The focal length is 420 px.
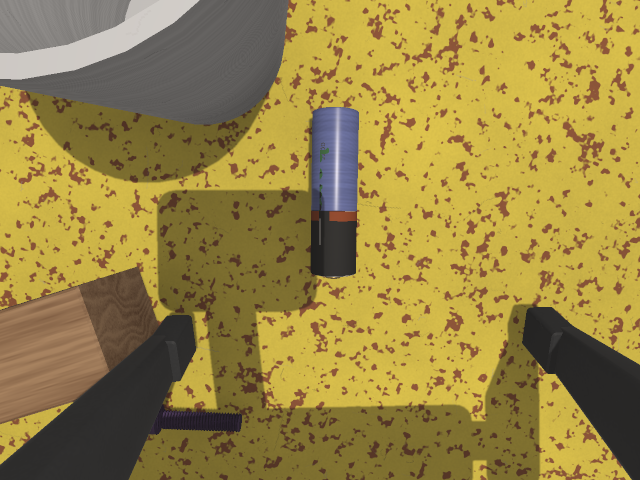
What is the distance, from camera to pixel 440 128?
136 millimetres

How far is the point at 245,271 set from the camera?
0.460 feet

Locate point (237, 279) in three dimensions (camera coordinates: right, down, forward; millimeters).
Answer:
(-28, 13, 140)

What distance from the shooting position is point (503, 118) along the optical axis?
0.445 ft

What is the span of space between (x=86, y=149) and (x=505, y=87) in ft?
0.449

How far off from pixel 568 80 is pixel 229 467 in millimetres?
171

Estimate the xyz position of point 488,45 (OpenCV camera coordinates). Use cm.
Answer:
(5.4, -6.2, 13.4)

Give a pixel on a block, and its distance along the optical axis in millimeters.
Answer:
(69, 341), 106 millimeters

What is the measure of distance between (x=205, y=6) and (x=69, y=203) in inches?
4.42

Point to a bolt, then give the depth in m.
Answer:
[196, 421], 0.137 m

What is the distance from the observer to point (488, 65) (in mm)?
134

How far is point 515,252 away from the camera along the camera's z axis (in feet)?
0.456

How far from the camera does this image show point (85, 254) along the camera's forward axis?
14.0 cm

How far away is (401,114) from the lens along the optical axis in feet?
0.445

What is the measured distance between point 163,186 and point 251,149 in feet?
0.103

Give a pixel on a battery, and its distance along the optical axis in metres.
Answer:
(334, 191), 0.124 metres

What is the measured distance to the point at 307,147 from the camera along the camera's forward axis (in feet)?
0.448
